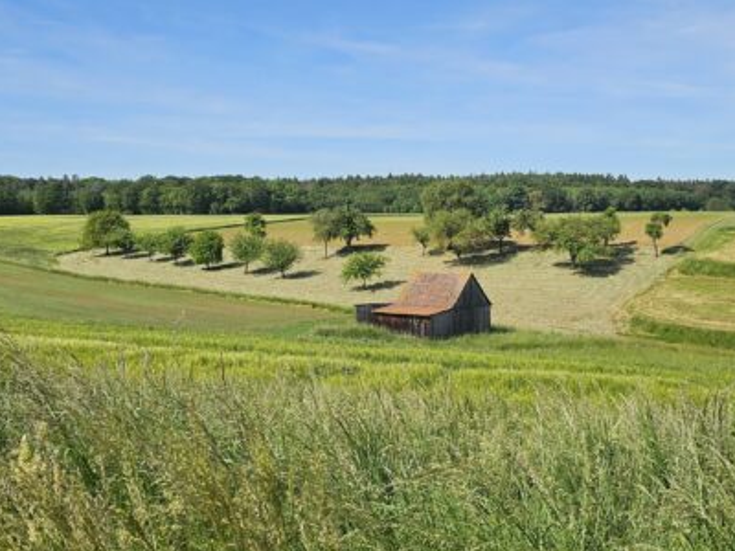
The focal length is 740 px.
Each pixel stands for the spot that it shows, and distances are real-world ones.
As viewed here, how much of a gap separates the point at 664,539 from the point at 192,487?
2.08m

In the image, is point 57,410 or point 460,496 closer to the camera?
point 460,496

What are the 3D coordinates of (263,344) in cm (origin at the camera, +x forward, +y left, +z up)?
(2232, 305, -204)

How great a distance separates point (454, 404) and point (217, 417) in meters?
1.97

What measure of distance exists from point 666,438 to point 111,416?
339cm

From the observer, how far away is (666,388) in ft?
40.6

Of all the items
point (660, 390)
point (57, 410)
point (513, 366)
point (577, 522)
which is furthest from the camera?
point (513, 366)

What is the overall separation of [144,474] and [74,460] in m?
0.53

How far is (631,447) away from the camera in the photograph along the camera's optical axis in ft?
13.9

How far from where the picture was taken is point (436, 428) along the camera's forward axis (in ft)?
16.5

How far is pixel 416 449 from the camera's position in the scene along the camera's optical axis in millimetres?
4485

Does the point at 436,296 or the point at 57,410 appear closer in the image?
the point at 57,410

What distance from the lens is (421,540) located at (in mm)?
3326

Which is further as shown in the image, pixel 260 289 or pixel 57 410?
pixel 260 289

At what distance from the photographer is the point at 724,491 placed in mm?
3508

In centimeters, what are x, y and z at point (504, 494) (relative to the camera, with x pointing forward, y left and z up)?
(350, -66, -104)

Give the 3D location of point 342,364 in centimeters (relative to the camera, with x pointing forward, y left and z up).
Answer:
(1448, 46, -173)

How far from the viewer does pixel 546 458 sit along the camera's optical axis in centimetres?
403

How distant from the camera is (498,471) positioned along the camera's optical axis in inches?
144

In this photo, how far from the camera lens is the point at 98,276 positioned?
8030 cm

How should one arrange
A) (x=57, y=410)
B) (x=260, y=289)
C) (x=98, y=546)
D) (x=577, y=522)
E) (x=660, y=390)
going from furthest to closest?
(x=260, y=289)
(x=660, y=390)
(x=57, y=410)
(x=577, y=522)
(x=98, y=546)

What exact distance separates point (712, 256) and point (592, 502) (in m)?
78.3

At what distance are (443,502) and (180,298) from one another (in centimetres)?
6905
